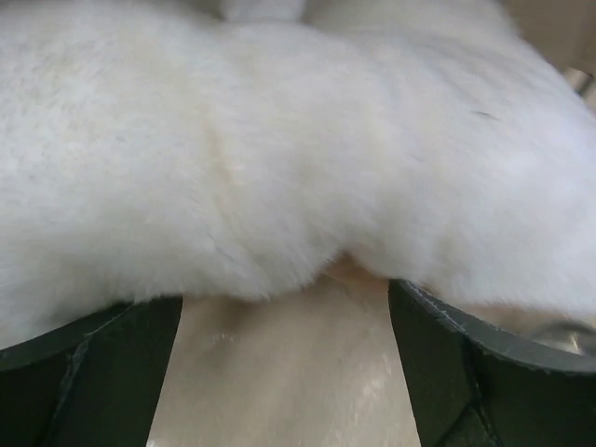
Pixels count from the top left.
fur pixel	(280,140)
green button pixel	can't see any green button
